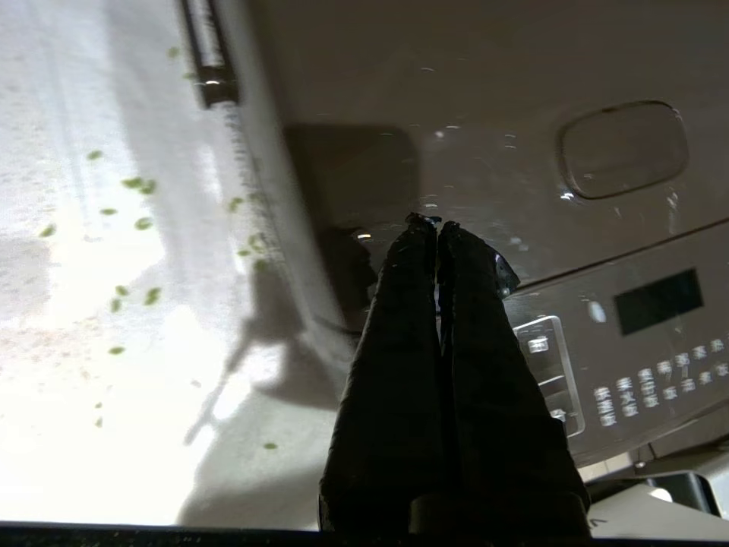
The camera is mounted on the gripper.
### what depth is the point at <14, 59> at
346 mm

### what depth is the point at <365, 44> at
157 mm

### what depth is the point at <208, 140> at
366 mm

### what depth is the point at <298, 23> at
154 mm

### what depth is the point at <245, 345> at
352 mm

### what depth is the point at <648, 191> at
174 mm

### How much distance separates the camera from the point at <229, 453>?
339 mm

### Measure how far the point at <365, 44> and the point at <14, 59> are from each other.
314 mm

